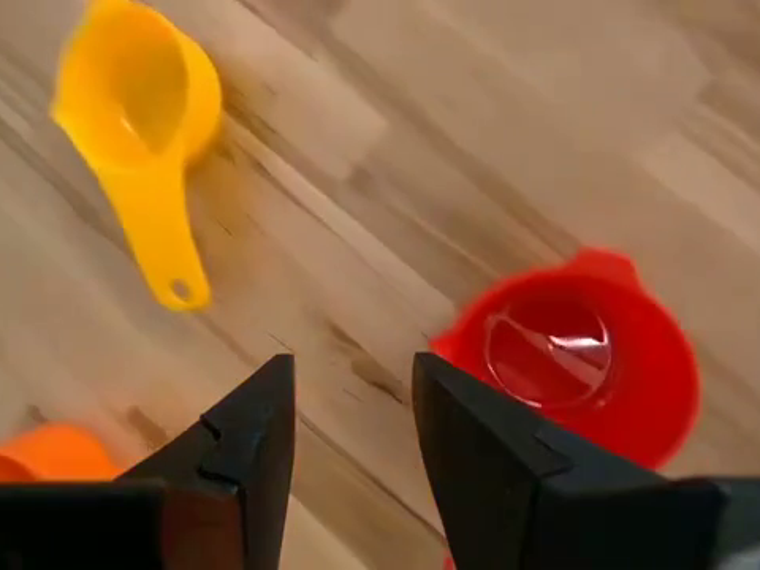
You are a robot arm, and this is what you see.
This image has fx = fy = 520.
In the wrist camera's image, what's the vertical gap between the orange cup at pixel (53, 453) and the gripper's pointing direction, in m? Roughly is fine. Just the number. Use signs: + is down.
=> 0.12
For the next grasp on the red cup at pixel (566, 338), shift left or shift right?
=> right
tcp to the orange cup at pixel (53, 453) along the approach axis, how far
In m, please. Roughly is fine. Just the number.
=> 0.13
how far left or right do the fingers have to go to be in line with the orange cup at pixel (53, 453)
In m, please. Roughly is fine. Just the number. Use signs: + is right.
=> -0.15
Estimate how much forward motion is left before the fingertips draw even with the red cup at pixel (566, 338). In m, please. Roughly is fine. Just the number.
=> 0.10
